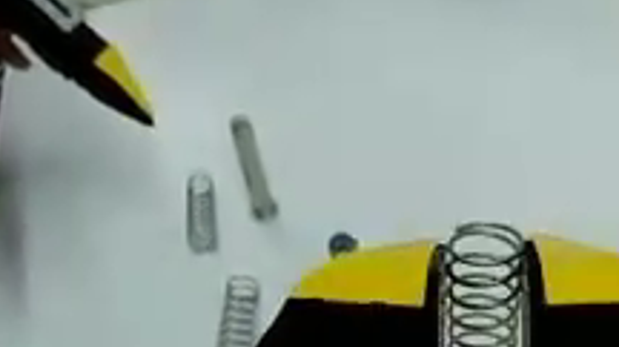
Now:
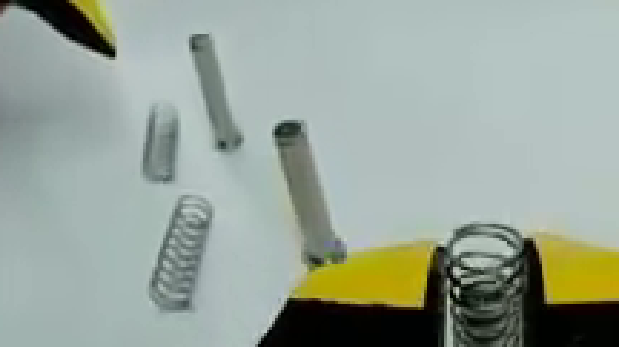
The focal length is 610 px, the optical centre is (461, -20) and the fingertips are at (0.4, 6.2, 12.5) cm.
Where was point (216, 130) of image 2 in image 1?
[252, 199]
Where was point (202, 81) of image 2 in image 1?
[240, 158]
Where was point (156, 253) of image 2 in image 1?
[214, 337]
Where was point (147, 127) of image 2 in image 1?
[186, 195]
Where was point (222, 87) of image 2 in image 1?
[259, 163]
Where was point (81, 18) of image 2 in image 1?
[119, 90]
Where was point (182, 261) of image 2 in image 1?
[237, 338]
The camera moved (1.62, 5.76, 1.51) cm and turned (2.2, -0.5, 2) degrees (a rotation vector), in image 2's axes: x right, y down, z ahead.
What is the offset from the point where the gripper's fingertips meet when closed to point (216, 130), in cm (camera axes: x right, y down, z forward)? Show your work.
Match in image 1: (252, 199)
Lens distortion: too large to triangulate
Depth by eye ≈ 27.4 cm
Right of the camera ≈ -11.9 cm
Down from the camera ≈ 7.3 cm
From the fingertips = (right, down, depth) - fingertips = (-11.9, 7.3, 27.4) - (0.4, 6.2, 12.5) = (-12.3, 1.1, 14.9) cm
Between the fingers? no
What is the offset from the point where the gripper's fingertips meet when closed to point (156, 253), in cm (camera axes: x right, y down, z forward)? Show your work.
Match in image 1: (214, 337)
Lens distortion: too large to triangulate
Depth by eye ≈ 20.2 cm
Right of the camera ≈ -12.1 cm
Down from the camera ≈ 10.8 cm
From the fingertips = (right, down, depth) - fingertips = (-12.1, 10.8, 20.2) - (0.4, 6.2, 12.5) = (-12.5, 4.6, 7.7) cm
Between the fingers? no
